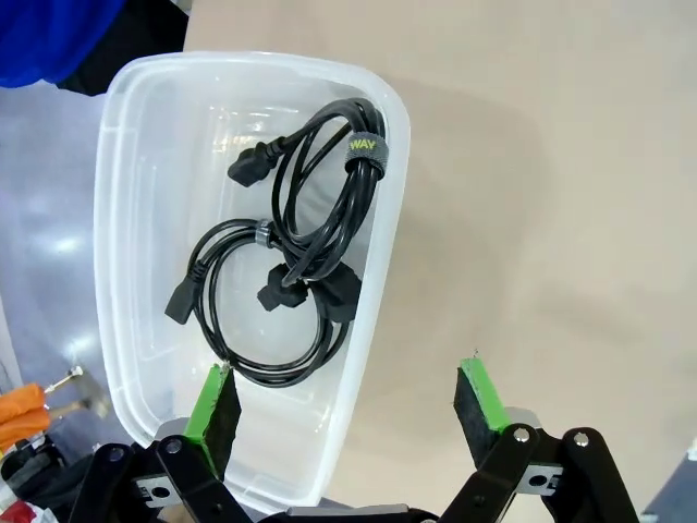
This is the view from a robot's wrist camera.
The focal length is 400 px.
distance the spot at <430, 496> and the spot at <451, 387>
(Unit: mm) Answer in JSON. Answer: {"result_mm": 149}
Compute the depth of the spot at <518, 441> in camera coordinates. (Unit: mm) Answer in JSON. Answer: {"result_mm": 89}
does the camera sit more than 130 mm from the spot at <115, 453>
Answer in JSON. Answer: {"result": false}
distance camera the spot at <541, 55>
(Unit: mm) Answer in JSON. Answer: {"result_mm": 237}
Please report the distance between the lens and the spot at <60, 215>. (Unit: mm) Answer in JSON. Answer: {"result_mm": 1706}
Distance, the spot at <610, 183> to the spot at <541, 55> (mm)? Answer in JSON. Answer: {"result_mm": 109}
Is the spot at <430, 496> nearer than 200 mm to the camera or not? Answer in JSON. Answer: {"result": false}
